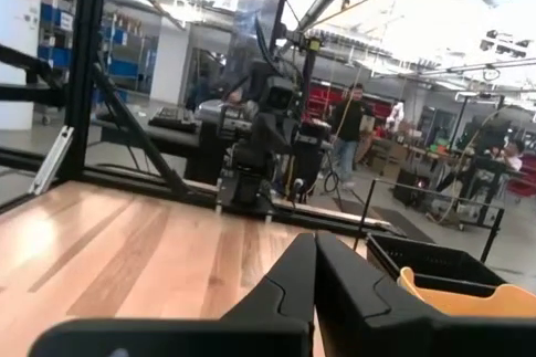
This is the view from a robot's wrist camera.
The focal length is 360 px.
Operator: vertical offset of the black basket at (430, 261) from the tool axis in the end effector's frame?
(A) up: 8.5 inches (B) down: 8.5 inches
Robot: B
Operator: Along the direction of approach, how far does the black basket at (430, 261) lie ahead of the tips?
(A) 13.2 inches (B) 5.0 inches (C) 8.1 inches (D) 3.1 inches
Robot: A
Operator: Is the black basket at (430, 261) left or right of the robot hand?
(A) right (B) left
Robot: A
